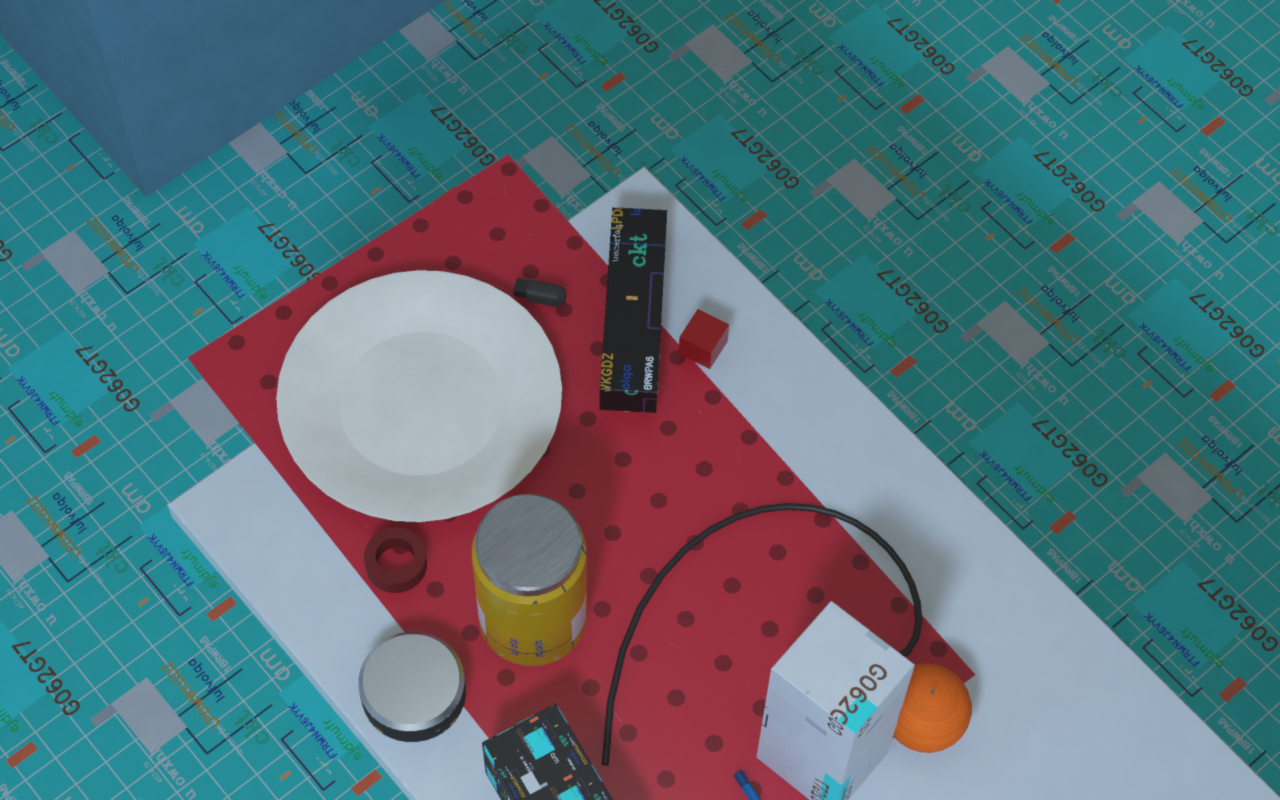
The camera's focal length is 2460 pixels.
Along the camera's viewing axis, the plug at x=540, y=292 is two hundred fifteen centimetres out.
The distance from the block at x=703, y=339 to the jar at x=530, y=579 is thirty-four centimetres.
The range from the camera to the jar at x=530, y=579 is one hundred eighty-eight centimetres.
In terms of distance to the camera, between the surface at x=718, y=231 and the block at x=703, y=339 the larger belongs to the surface at x=718, y=231.
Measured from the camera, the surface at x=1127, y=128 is three hundred thirty-two centimetres away.
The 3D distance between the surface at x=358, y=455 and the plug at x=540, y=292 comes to twenty-two centimetres.
